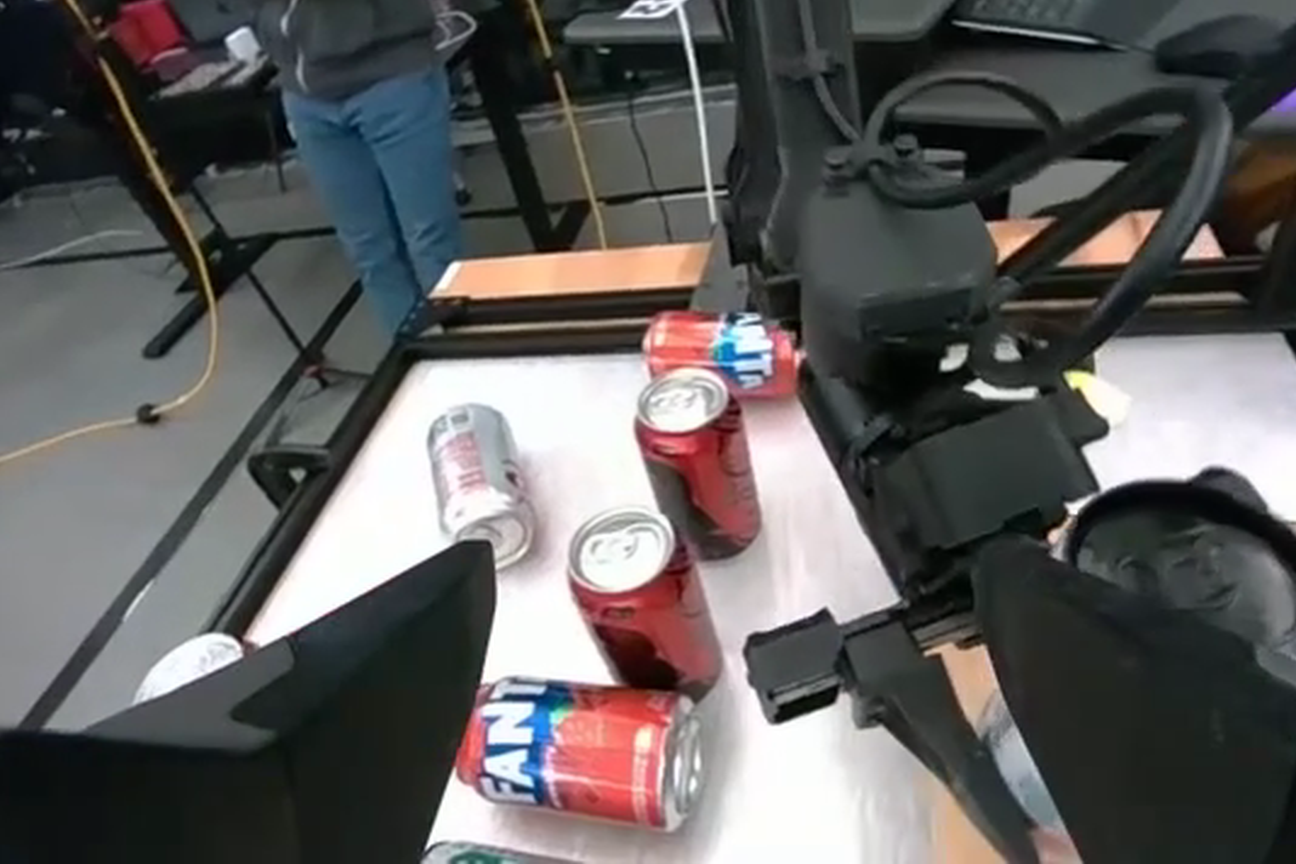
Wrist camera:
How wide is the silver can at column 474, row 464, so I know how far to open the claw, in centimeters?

5.7 cm

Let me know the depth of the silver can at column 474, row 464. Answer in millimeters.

546 mm

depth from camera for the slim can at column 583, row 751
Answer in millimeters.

382 mm

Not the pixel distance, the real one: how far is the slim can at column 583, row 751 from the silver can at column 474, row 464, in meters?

0.230 m

